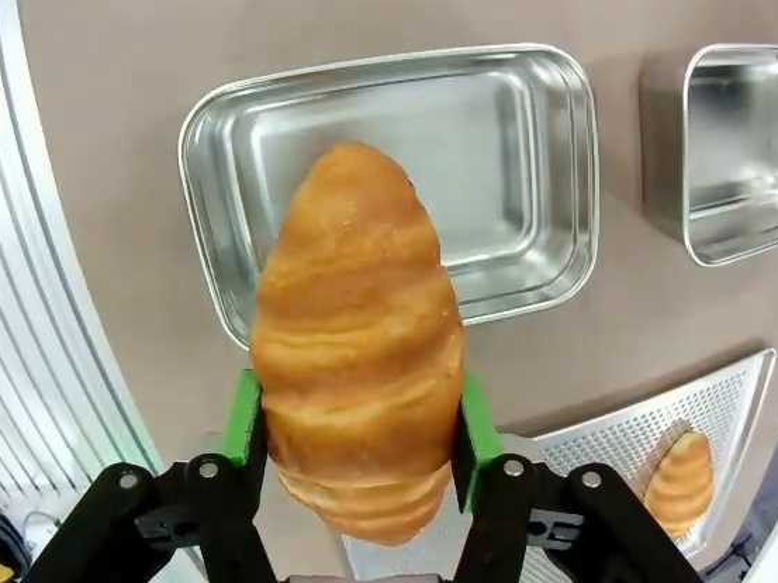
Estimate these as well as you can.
bread position in the image: 358,316
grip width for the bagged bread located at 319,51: Not in this picture
